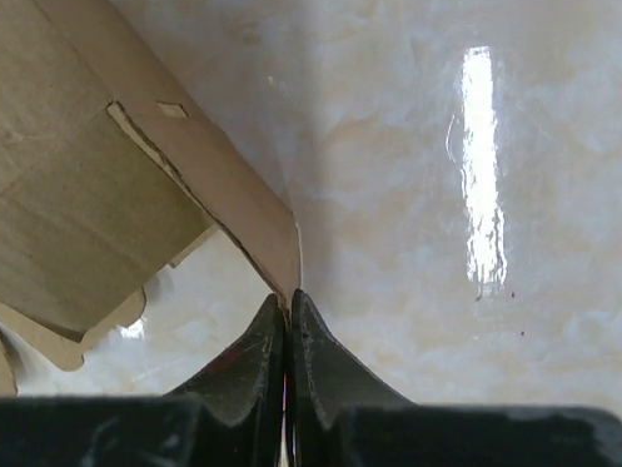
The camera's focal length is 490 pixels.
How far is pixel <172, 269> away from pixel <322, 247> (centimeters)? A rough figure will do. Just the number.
6
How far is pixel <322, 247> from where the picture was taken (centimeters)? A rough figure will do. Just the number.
20
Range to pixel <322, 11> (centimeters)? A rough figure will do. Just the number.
17
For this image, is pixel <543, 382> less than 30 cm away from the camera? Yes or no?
Yes
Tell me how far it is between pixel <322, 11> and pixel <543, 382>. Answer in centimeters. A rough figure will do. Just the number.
17
